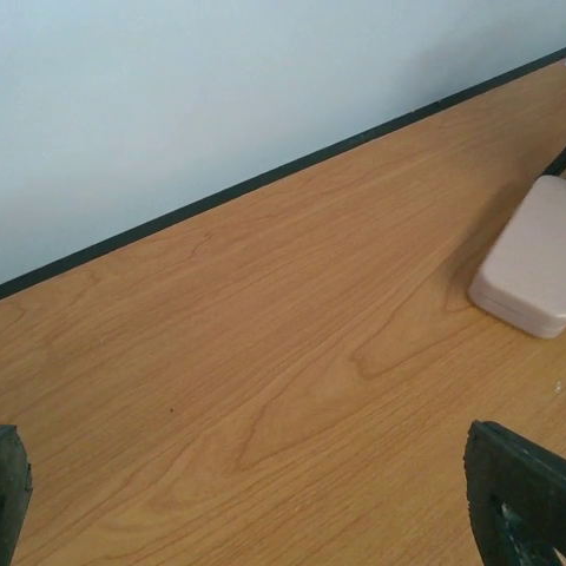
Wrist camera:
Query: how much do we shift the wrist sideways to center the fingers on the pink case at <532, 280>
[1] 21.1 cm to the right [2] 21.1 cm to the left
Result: 1
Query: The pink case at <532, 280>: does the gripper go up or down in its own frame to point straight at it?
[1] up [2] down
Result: 2
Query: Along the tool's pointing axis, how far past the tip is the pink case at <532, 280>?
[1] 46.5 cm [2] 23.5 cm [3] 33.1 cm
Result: 2
